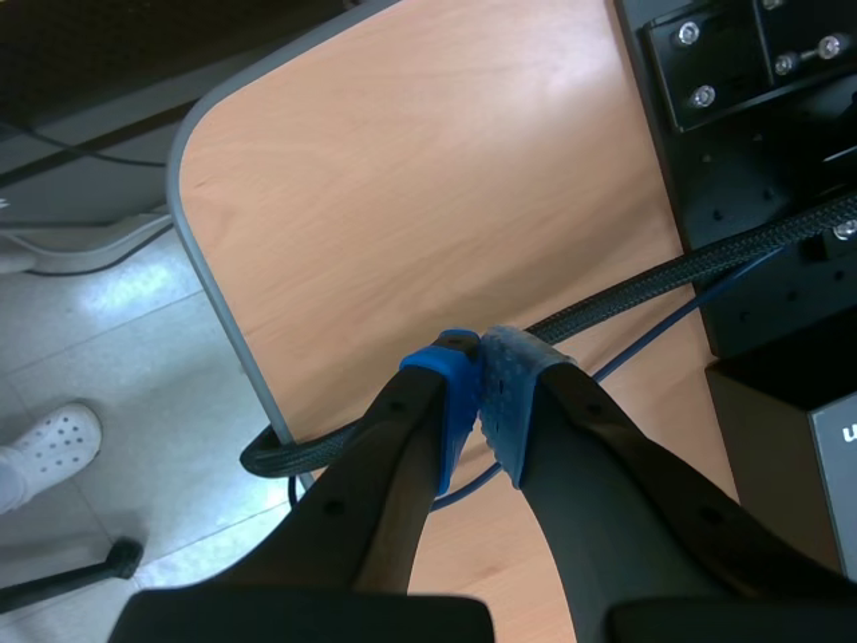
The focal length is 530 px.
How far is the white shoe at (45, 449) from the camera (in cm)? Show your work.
Physical span: about 11.0 cm
Edge pixels: (33, 427), (63, 480)
Apparent span = sqrt((63 - 33)^2 + (480 - 427)^2) = 61 px
Depth = focal length * physical span / apparent span = 530 * 11.0 / 61 = 95.6 cm
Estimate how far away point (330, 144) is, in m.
0.256
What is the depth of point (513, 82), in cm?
26.0
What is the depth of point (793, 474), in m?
0.258
